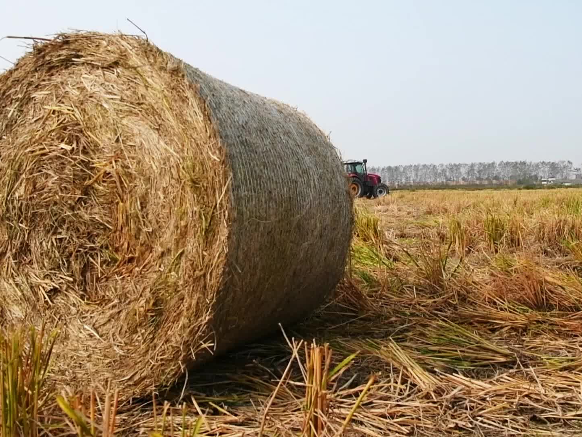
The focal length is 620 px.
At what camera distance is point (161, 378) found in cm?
281

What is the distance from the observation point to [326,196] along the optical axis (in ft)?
12.0

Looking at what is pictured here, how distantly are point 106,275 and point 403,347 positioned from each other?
1701 millimetres

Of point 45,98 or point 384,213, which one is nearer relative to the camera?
point 45,98

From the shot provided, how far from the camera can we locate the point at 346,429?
240 cm

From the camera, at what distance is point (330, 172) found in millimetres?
3828

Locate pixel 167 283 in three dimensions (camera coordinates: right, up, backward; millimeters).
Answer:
(-569, -299, -2867)

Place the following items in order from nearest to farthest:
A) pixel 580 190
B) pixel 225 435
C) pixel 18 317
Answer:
1. pixel 225 435
2. pixel 18 317
3. pixel 580 190

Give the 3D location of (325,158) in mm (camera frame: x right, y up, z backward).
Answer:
(217, 379, -3868)

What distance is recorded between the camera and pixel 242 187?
109 inches

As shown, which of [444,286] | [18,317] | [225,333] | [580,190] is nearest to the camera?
[225,333]

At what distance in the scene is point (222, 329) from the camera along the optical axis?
2888 mm

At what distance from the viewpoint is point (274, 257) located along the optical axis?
304cm

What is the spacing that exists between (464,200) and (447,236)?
30.1 feet

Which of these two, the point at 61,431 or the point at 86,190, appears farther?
the point at 86,190

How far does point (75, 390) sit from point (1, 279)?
35.9 inches

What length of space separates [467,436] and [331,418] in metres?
0.54

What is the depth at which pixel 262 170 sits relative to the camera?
2976 mm

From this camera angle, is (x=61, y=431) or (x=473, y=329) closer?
(x=61, y=431)

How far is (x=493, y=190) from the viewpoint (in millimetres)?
36052

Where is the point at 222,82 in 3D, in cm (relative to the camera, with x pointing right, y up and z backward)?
(-38, 75, -342)

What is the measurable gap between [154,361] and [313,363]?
1089 millimetres

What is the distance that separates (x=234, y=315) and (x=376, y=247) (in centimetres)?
386
